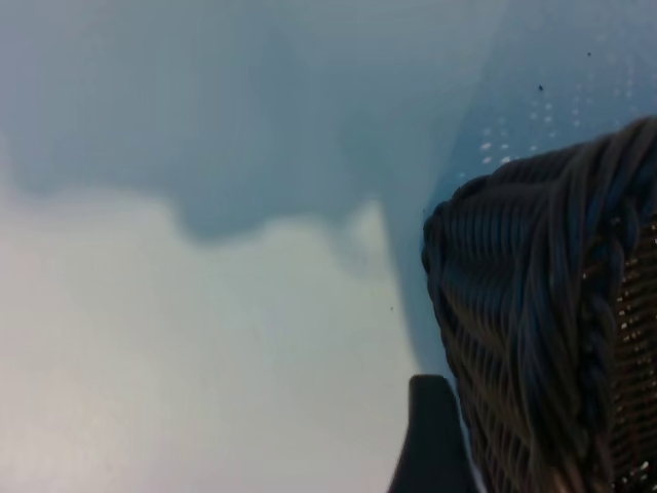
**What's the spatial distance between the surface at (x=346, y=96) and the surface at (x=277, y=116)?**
roughly 2.9 centimeters

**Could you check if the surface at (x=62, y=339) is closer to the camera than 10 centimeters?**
no

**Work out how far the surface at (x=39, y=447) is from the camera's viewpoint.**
roughly 17.1 centimeters

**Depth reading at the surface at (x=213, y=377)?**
roughly 19.3 centimeters

